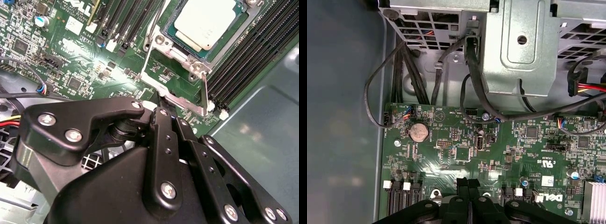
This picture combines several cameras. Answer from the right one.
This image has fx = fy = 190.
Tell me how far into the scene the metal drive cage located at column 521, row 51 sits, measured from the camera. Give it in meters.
Looks like 0.119 m.
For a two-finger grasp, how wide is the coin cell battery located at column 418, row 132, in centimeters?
Around 2.2 cm across.
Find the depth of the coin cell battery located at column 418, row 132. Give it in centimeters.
Approximately 19.7 cm.
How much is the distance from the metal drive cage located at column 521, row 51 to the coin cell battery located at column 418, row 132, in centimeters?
12.9 cm or so.
